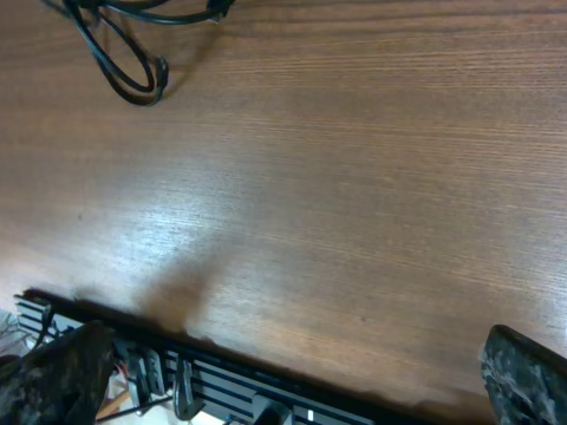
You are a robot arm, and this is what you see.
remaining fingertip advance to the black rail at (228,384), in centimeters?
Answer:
around 22.8 cm
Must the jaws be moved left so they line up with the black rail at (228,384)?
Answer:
yes
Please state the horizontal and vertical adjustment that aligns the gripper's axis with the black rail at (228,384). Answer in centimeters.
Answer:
7.6 cm to the left, 27.4 cm down
